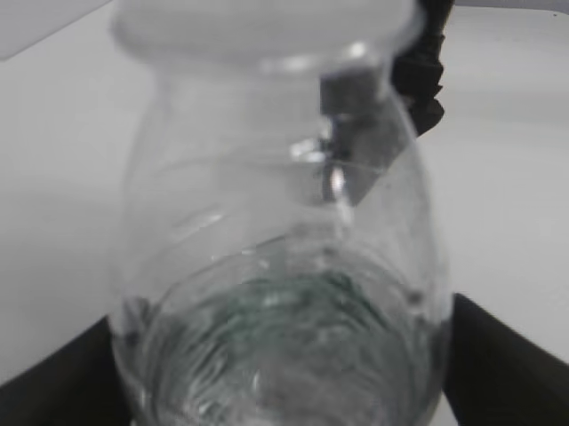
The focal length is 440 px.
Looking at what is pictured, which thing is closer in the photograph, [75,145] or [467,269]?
[467,269]

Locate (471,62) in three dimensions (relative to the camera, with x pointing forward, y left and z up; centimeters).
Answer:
(34.1, -14.5, 10.5)

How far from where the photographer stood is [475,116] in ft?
0.932

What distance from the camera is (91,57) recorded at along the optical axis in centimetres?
35.8

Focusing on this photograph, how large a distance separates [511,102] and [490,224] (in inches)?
4.89

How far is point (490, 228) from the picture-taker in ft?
0.690

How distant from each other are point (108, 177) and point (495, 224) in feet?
0.667

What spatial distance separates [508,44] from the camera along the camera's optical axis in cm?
36.1

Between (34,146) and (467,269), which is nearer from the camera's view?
(467,269)

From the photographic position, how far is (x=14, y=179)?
249 millimetres

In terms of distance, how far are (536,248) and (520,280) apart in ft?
0.074

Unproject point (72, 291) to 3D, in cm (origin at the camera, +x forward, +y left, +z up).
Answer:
(18.7, 9.0, -3.9)

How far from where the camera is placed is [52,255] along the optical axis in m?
0.203

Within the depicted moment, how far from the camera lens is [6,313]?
0.599 ft

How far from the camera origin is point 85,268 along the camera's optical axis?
0.640ft

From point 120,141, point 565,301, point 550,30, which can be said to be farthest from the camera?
point 550,30

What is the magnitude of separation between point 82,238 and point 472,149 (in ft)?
0.714

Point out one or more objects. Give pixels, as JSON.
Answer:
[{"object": "bottle", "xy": [276, 223]}]
